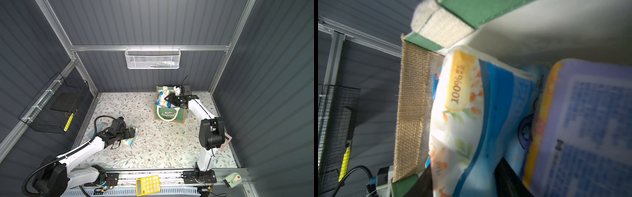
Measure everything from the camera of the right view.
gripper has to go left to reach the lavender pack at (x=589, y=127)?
No.

